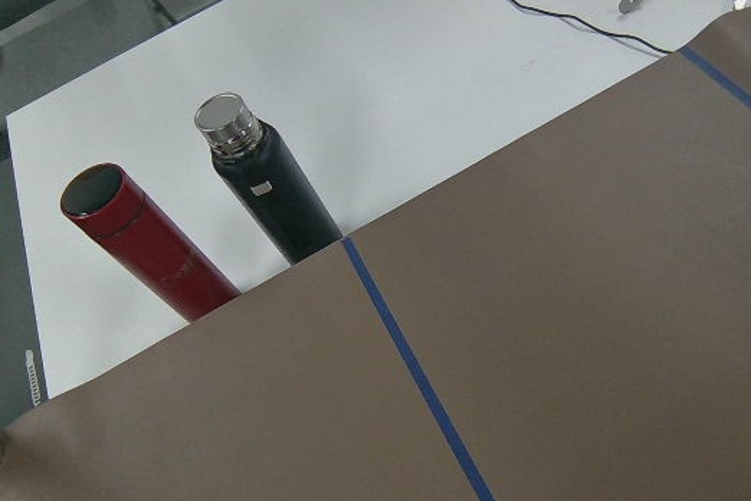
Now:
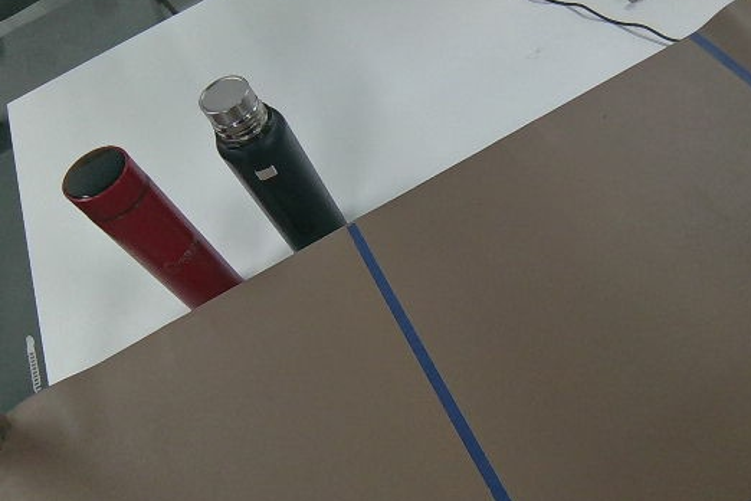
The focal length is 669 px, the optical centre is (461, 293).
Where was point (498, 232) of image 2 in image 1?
[490, 245]
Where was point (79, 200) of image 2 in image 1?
[77, 218]
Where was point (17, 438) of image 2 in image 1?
[17, 451]
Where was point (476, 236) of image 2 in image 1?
[469, 250]
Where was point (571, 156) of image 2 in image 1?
[563, 169]
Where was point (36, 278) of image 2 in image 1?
[36, 291]
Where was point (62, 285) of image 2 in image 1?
[61, 298]
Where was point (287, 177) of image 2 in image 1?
[282, 192]
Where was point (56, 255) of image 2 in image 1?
[56, 267]
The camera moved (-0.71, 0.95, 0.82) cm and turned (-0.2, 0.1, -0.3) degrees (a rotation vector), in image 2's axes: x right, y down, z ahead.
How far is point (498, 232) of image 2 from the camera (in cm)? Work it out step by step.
In image 1: (490, 245)
Lens distortion: small
Corrected for the turn = (490, 245) rotated by (0.2, -0.1, 0.3) degrees = (489, 243)
Shift in y = 243 − 232 = 11 px
Pixels from centre = 243 − 293 = -50 px
Depth = (focal length × move down − pixels from centre × move ahead) / shift = (669 × 0.95 − (-50) × 0.82) / 11 = (635.55 − (-41)) / 11 = 676.55 / 11 = 61.5 cm
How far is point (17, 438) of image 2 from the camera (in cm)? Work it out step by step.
In image 1: (17, 451)
Lens distortion: small
Corrected for the turn = (17, 451) rotated by (0.2, -0.1, 0.3) degrees = (15, 446)
Shift in y = 446 − 438 = 8 px, too small to triangulate
Depth by eye ≈ 60.8 cm
